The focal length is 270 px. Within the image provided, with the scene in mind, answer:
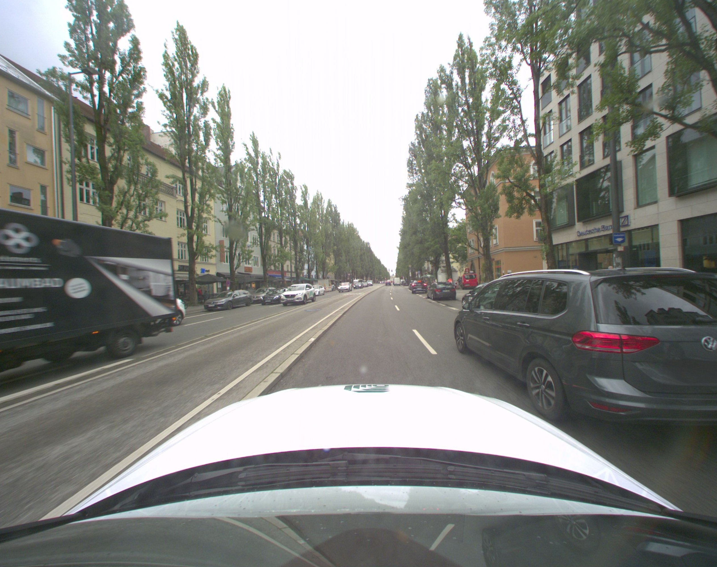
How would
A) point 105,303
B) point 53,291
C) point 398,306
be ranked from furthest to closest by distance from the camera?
point 398,306 > point 105,303 > point 53,291

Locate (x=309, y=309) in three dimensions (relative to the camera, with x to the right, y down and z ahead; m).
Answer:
(-2.75, 1.44, 15.69)

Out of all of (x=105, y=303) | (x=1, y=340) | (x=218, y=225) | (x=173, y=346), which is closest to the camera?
(x=1, y=340)

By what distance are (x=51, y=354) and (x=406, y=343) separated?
25.0ft

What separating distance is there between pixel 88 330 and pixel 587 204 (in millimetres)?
32375

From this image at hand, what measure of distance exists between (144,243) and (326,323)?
5.70m

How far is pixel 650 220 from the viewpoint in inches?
596

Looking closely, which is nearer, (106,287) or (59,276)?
(59,276)

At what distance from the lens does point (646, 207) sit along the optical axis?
15.3 m

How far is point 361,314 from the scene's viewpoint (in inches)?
508

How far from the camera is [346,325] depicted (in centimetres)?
963

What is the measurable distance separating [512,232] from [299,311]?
30001mm

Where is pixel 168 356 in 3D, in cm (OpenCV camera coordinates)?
(-433, 164, 636)

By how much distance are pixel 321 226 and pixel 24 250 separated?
68.9 meters

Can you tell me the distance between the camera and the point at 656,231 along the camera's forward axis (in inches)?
620

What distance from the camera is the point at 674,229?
45.8 ft

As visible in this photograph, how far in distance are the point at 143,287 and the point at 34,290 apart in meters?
2.27

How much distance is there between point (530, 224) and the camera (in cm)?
3328

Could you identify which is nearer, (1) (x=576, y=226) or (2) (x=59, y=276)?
(2) (x=59, y=276)

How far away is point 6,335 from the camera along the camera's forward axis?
15.7ft

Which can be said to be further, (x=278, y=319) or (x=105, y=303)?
(x=278, y=319)

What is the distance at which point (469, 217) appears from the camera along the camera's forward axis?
23.3m

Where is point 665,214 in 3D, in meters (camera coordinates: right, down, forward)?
(16.44, -3.62, 14.33)
